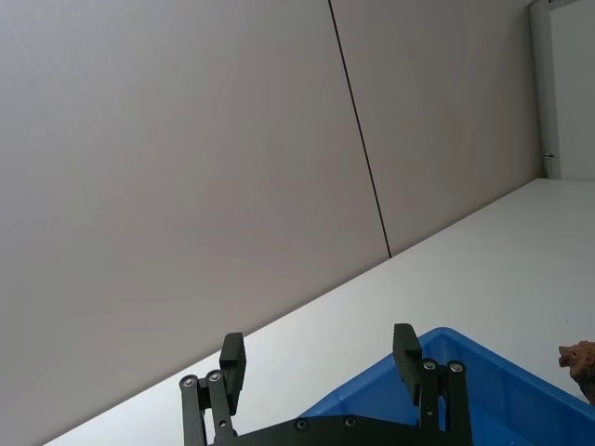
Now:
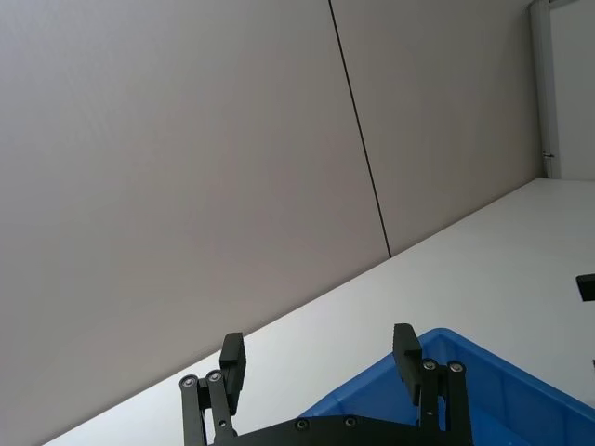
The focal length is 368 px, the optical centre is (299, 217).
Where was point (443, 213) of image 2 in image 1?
[444, 213]
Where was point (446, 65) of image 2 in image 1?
[446, 65]
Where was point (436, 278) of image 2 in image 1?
[436, 278]
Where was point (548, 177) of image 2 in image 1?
[548, 178]
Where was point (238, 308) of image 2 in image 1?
[238, 308]
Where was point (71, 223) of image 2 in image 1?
[71, 222]
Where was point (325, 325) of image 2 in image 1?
[326, 325]
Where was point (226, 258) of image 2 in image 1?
[226, 258]
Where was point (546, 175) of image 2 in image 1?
[546, 175]
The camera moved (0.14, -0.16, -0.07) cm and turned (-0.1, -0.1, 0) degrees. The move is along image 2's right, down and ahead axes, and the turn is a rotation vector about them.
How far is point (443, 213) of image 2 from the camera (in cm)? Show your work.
In image 1: (444, 213)
Lens distortion: small
With the camera's turn undone = (444, 213) rotated by (0.1, 0.1, 0) degrees = (445, 212)
Shift in x = 445 - 443 = 2 px, too small to triangulate
Depth ≈ 69.9 cm
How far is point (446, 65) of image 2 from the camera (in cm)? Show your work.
In image 1: (446, 65)
Lens distortion: small
With the camera's turn undone = (446, 65) rotated by (0.1, 0.1, 0) degrees = (447, 64)
Shift in x = 447 - 446 = 1 px, too small to triangulate
Depth ≈ 63.9 cm
